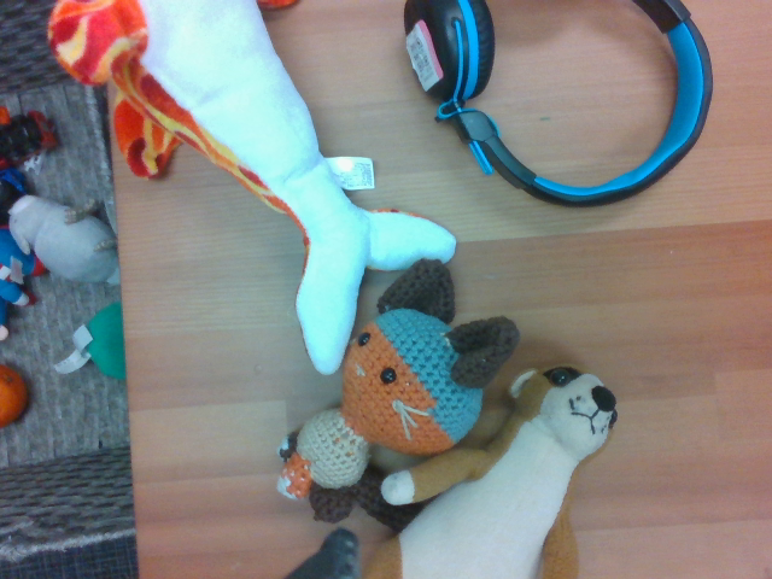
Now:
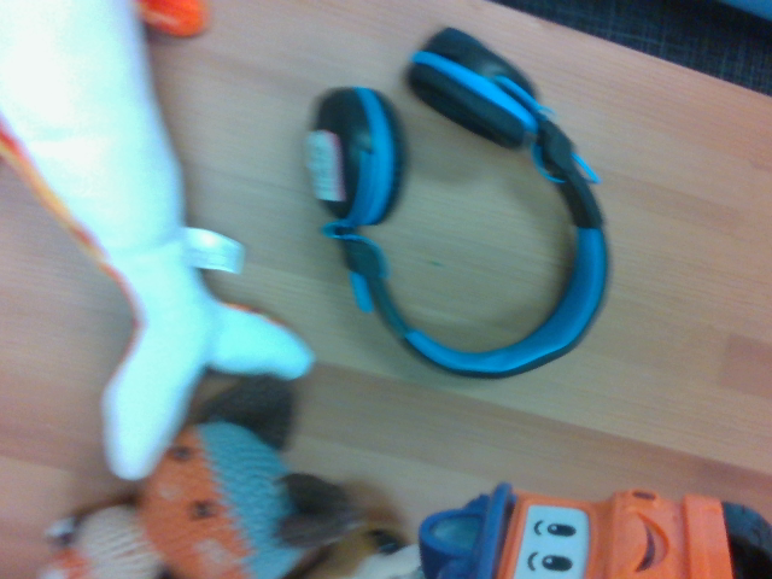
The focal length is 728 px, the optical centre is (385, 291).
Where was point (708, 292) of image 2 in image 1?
out of view
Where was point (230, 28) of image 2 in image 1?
out of view
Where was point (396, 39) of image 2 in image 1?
out of view
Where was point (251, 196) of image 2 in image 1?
[369, 118]
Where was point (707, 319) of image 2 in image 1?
out of view
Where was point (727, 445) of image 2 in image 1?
out of view
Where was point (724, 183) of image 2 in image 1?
out of view
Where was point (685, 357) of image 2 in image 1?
out of view
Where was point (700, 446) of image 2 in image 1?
out of view
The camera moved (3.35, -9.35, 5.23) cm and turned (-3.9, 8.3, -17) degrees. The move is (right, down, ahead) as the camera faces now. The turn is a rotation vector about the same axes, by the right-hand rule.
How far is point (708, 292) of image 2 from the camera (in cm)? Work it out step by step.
In image 1: out of view, so can't triangulate
Depth by eye ≈ 43.5 cm
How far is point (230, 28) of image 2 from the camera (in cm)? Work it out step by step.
In image 1: out of view, so can't triangulate
Depth by eye ≈ 37.4 cm
